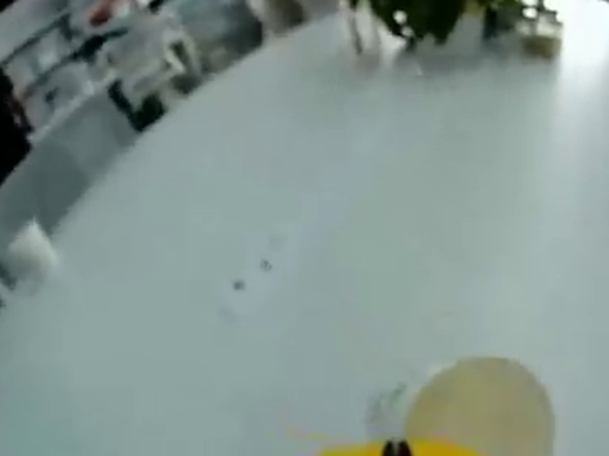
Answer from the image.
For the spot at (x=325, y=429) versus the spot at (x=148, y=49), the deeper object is the spot at (x=148, y=49).
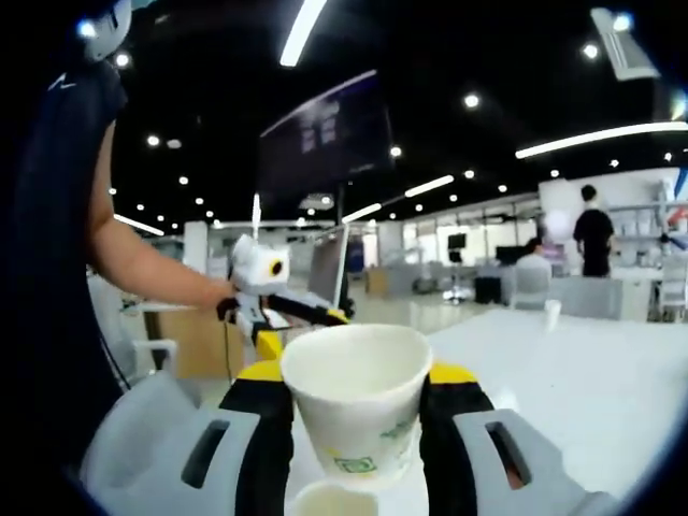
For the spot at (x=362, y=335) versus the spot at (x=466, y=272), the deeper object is the spot at (x=466, y=272).
